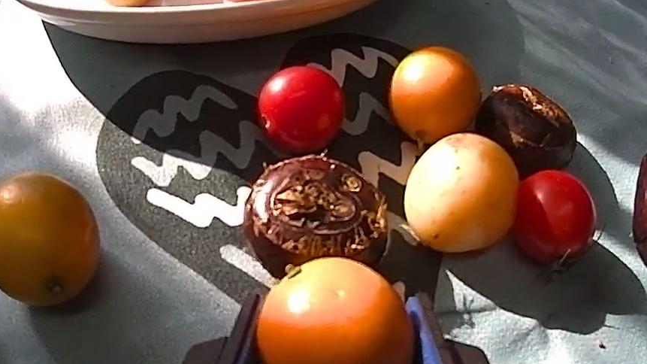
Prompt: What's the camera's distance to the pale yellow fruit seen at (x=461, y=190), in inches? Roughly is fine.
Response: Its depth is about 5 in.

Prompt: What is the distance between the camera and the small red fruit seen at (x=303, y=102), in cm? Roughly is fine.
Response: Roughly 15 cm from the viewpoint.

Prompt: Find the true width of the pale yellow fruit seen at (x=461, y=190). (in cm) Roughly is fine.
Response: 4 cm wide.

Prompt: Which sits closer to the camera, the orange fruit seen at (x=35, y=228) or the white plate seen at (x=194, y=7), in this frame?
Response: The orange fruit sits closer.

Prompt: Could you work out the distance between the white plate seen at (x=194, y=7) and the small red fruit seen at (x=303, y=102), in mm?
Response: About 55 mm.

